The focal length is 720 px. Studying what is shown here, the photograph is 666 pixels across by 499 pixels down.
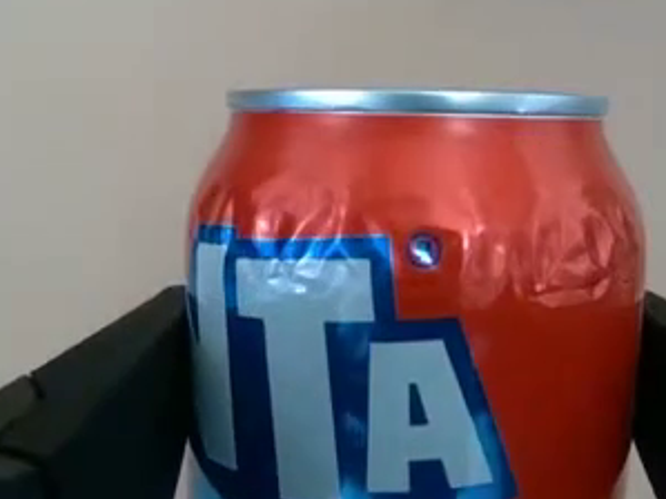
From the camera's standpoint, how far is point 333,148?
0.081m

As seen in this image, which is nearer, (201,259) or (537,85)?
(201,259)

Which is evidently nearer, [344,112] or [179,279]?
[344,112]

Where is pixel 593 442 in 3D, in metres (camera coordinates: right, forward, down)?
(0.031, 0.087, 0.023)

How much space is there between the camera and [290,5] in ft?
0.752

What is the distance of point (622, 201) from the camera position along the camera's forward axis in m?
0.090

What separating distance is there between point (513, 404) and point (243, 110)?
0.155 ft

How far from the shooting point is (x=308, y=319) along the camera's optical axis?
80 millimetres

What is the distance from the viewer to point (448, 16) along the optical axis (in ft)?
0.752

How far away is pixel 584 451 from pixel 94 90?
18.5 cm

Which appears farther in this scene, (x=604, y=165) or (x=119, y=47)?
(x=119, y=47)

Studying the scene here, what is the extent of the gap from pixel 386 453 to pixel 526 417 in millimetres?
16

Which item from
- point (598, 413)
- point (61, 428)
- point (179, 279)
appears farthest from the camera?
point (179, 279)

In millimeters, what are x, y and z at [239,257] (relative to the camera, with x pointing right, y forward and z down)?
(-11, 84, 1)

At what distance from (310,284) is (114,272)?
0.140 meters

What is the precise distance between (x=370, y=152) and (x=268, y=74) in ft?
0.494

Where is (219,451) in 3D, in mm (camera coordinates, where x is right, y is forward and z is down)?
(-14, 89, 24)

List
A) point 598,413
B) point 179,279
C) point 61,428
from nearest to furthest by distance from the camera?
point 61,428
point 598,413
point 179,279

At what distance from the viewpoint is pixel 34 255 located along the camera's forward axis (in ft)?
0.676

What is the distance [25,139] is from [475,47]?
0.467ft

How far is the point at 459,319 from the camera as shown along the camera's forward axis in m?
0.078

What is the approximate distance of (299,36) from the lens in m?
0.226

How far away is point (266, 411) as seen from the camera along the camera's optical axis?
0.083m
